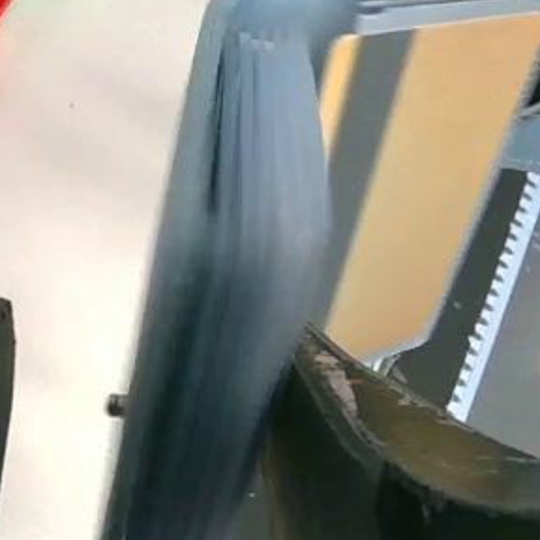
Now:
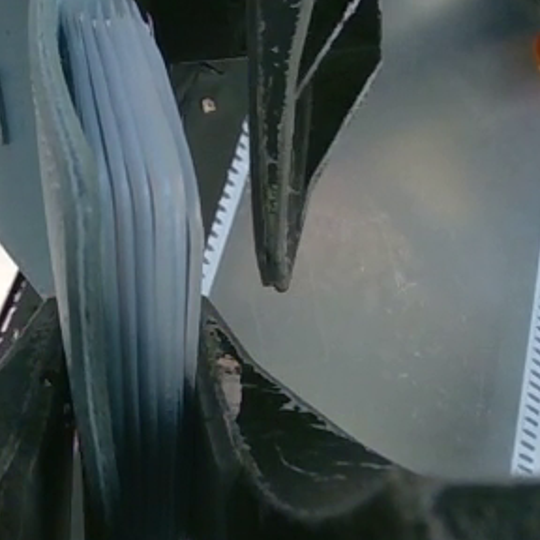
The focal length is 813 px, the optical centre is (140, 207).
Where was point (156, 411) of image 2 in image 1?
moved
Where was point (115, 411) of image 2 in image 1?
moved
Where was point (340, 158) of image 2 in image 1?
out of view
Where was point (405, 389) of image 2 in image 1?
out of view
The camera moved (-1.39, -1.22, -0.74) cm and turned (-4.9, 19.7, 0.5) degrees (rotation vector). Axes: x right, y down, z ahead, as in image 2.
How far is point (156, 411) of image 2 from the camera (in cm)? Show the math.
Match in image 1: it moved, so can't triangulate
Depth: about 9.9 cm
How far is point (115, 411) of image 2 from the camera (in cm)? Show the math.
Match in image 1: it moved, so can't triangulate
Depth: about 9.8 cm
